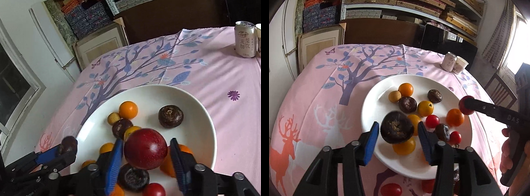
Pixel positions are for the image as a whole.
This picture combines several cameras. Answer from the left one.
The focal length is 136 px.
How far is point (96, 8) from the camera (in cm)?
100.4
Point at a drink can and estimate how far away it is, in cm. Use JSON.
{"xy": [244, 39], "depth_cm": 24.0}
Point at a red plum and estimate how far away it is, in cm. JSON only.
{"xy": [145, 148], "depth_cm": 10.5}
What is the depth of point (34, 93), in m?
0.993
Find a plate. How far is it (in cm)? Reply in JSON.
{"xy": [201, 118], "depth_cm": 18.8}
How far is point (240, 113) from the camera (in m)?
0.196
